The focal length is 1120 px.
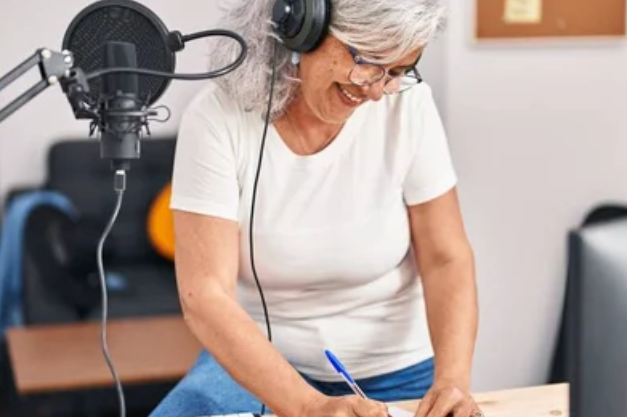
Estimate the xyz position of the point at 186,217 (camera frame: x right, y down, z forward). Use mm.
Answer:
(-196, 14, 1738)

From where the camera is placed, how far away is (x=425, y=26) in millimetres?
1648

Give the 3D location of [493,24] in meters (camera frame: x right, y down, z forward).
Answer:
(0.48, -0.49, 2.98)

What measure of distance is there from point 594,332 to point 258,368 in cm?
72

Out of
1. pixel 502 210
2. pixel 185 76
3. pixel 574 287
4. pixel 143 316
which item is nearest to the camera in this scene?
pixel 574 287

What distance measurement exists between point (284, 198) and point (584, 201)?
157cm

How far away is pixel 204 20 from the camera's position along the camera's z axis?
436cm

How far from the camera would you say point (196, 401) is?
172 centimetres

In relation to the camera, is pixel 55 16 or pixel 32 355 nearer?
pixel 32 355

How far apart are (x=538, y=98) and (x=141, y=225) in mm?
1695

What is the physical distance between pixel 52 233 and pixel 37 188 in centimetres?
50

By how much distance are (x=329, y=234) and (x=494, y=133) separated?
133 cm

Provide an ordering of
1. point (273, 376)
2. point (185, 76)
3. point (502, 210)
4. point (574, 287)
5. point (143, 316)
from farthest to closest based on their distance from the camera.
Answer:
1. point (143, 316)
2. point (502, 210)
3. point (273, 376)
4. point (185, 76)
5. point (574, 287)

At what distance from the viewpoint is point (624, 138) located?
314cm

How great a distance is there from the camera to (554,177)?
3110 millimetres

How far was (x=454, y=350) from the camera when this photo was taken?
5.86 ft

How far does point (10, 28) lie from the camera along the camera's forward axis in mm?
4200

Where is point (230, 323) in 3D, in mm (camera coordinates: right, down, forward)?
(-124, 171, 1670)

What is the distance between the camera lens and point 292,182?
1808mm

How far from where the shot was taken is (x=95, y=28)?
1298 mm

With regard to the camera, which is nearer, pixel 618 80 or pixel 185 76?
pixel 185 76

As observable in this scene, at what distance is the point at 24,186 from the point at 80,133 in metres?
0.29

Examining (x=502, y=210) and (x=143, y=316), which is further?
(x=143, y=316)
